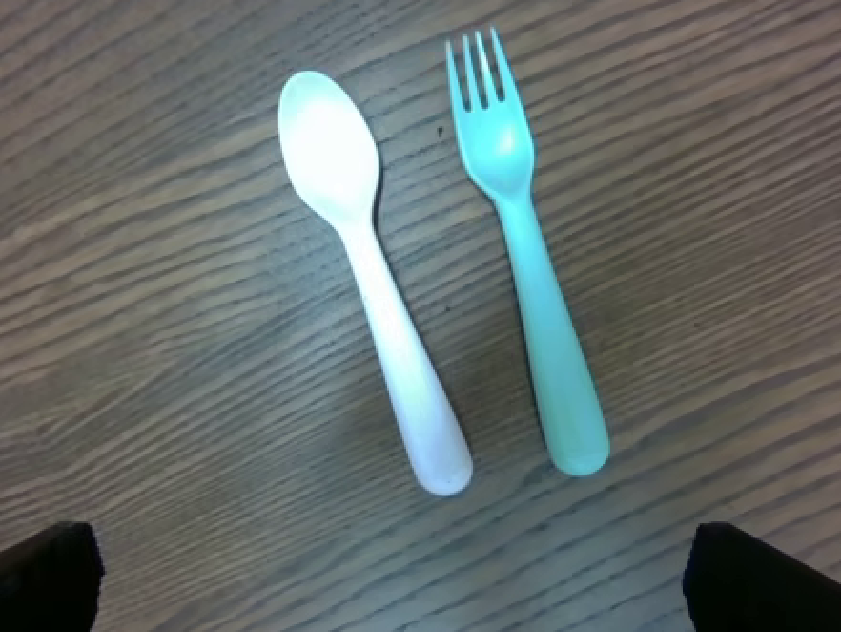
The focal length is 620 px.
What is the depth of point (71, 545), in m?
0.089
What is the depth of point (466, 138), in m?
0.218
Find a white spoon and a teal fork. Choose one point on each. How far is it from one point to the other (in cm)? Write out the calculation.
White spoon: pixel (332, 159), depth ~ 21.8 cm
Teal fork: pixel (489, 123), depth ~ 21.6 cm
Gap in the image plane ~ 5.6 cm
Depth gap = 21.8 - 21.6 = 0.2 cm
Total distance = sqrt(gap in the image plane**2 + depth gap**2) = sqrt(5.6**2 + 0.2**2) = 5.6 cm
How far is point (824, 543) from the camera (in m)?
0.227
